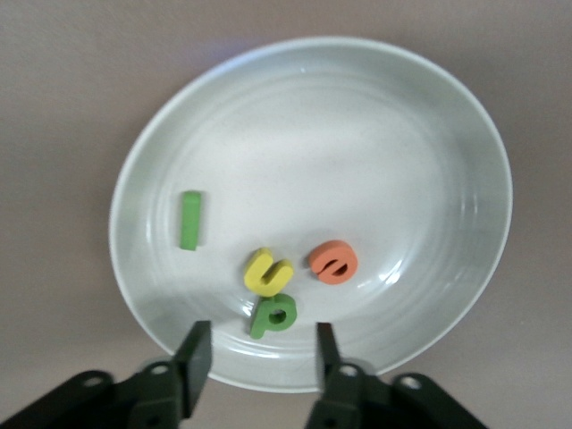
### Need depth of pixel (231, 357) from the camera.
Roughly 21.1 centimeters

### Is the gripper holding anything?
No, nothing

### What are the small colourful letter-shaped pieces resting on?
A pale oval dish

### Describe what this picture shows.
A pale oval dish holding four small letter-shaped pieces in green, yellow and orange sits on a plain greyish-brown surface, with two black gripper fingers at the bottom edge.

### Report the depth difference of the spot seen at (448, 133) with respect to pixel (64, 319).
Roughly -3.5 centimeters

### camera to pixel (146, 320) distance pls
Roughly 17.7 centimeters

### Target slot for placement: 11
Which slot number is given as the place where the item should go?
The item should go in slot 11.

